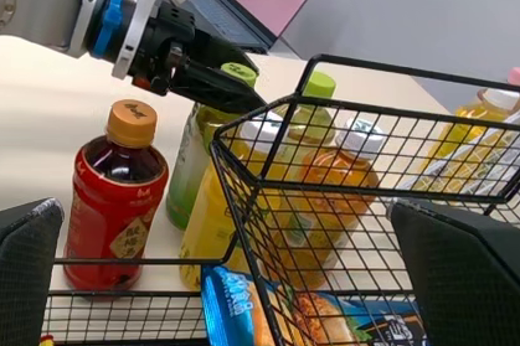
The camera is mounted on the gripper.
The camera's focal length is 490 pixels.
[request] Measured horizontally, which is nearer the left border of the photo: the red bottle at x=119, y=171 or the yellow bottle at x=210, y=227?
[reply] the red bottle
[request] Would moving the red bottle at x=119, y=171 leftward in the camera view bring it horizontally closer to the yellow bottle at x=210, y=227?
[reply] no
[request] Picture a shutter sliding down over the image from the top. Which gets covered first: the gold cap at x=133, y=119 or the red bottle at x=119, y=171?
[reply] the gold cap
